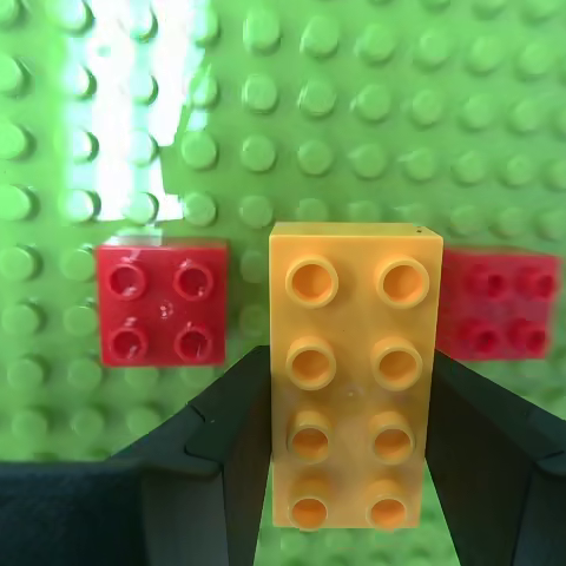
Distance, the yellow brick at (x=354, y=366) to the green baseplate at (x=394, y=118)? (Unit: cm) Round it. 8 cm
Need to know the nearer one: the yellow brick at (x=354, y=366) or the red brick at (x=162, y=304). The yellow brick
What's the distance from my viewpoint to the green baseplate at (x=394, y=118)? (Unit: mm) 138 mm
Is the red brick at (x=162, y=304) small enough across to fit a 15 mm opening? No
